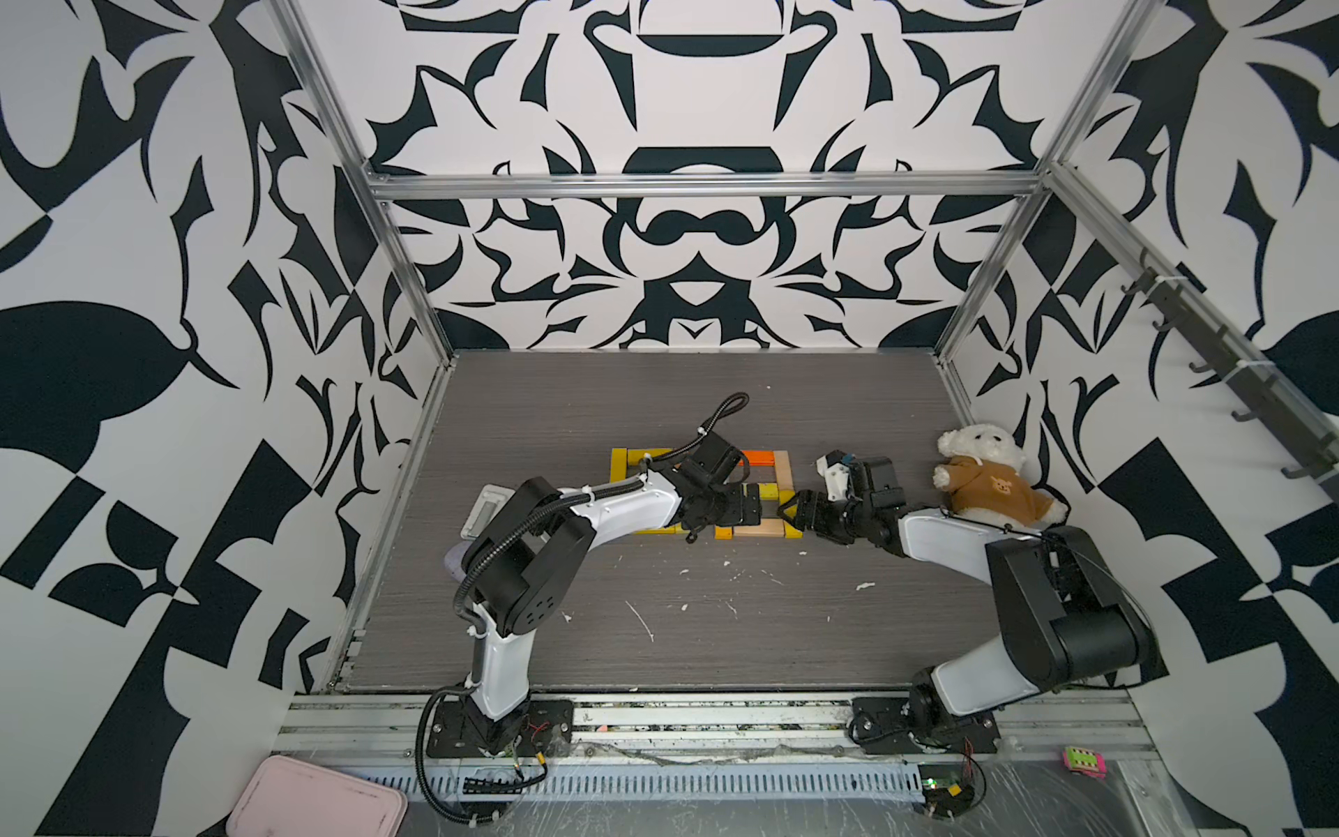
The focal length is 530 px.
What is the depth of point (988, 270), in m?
1.09
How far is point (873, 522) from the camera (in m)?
0.71
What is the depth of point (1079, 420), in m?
0.87
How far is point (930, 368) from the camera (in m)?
1.24
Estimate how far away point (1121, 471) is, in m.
0.80
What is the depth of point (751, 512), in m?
0.83
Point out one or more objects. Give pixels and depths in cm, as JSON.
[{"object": "white cable duct", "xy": [556, 782], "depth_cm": 71.6}, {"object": "pink small device", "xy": [1088, 762], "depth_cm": 70.8}, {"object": "green circuit board", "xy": [948, 789], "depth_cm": 71.8}, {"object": "white teddy bear brown shirt", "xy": [981, 469], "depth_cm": 94.3}]
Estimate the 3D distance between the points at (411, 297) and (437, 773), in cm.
85.6
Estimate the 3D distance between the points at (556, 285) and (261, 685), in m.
0.83
